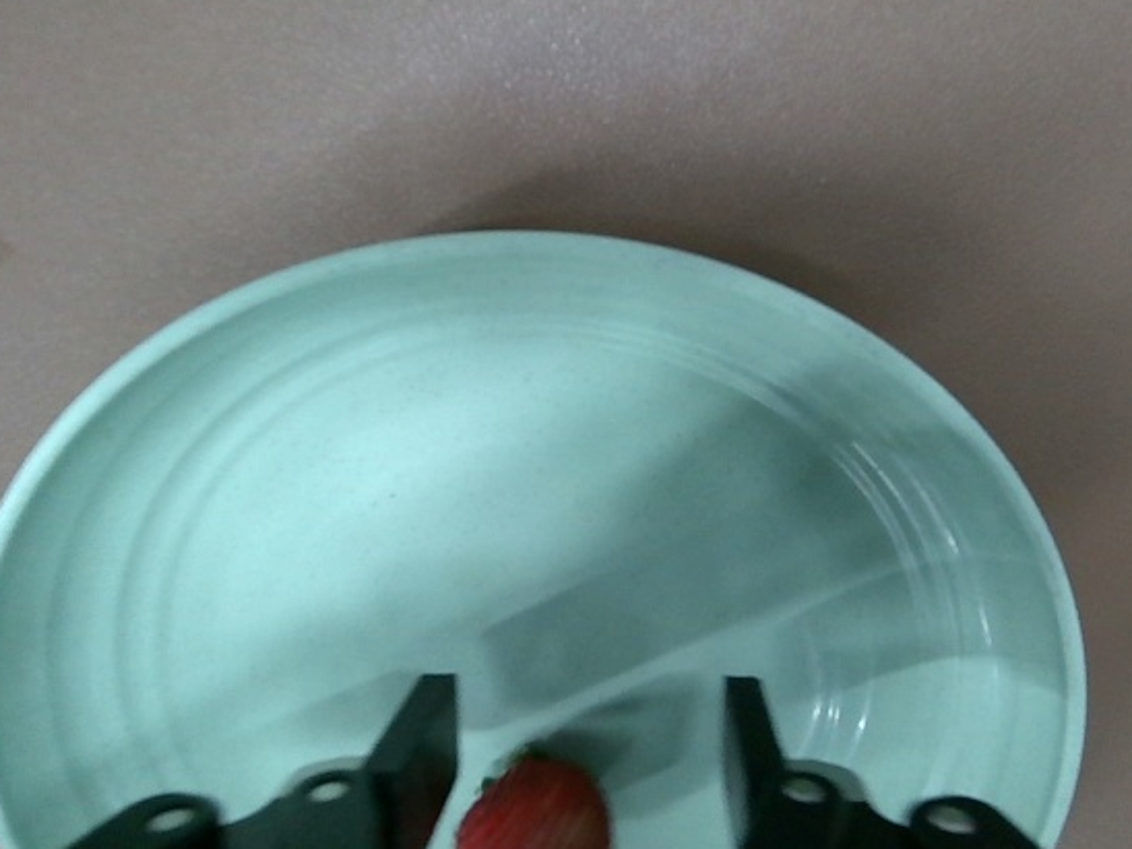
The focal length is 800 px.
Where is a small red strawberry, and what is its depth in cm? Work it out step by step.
Location: (533, 831)
Opposite edges: (459, 827), (610, 827)
Size in the image = 610 − 459 = 151 px
True size ≈ 2.8 cm
Depth = focal length × true size / size in the image = 800 × 2.8 / 151 = 14.8 cm
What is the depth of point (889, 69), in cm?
13.0
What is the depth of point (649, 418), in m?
0.142
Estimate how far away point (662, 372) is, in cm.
13.8
